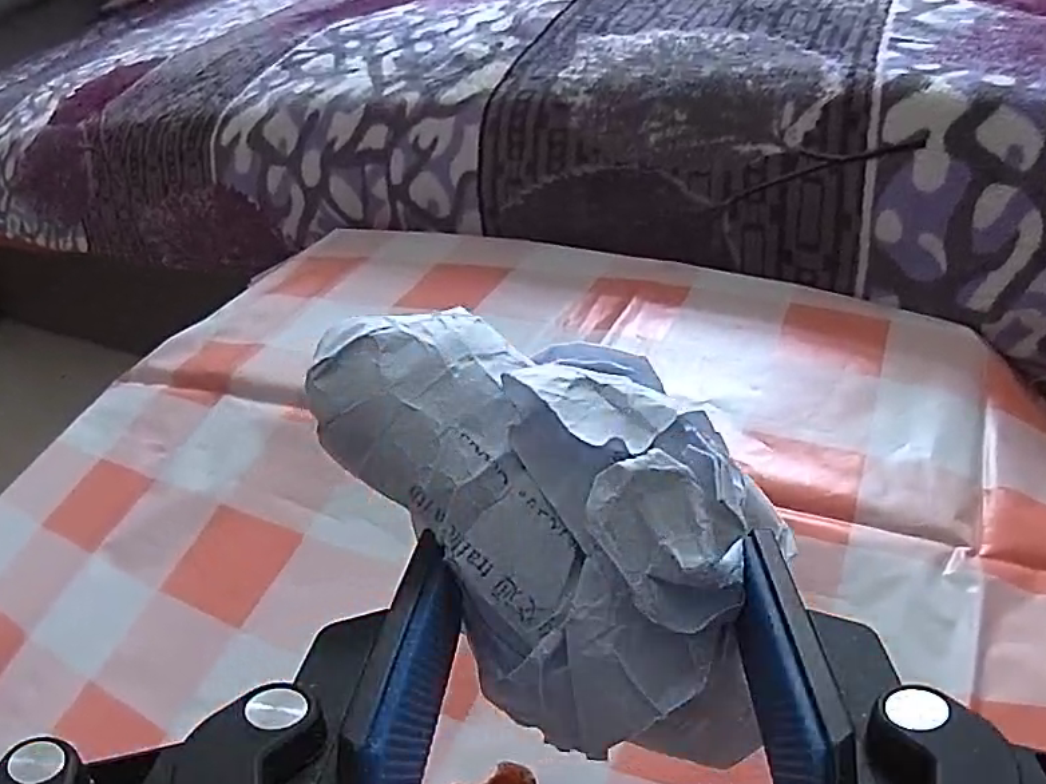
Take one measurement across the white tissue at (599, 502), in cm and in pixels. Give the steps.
Real span ≈ 4.1 cm
Edge pixels: (464, 591), (714, 429)
Span in the image = sqrt((714 - 464)^2 + (591 - 429)^2) = 298 px
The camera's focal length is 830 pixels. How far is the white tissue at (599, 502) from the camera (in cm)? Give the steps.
Depth = focal length * real span / span in the image = 830 * 4.1 / 298 = 11.4 cm
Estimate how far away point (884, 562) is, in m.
0.296
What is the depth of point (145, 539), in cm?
35.1
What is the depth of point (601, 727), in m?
0.109
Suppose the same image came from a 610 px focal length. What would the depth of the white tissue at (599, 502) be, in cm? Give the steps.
Depth = focal length * real span / span in the image = 610 * 4.1 / 298 = 8.4 cm
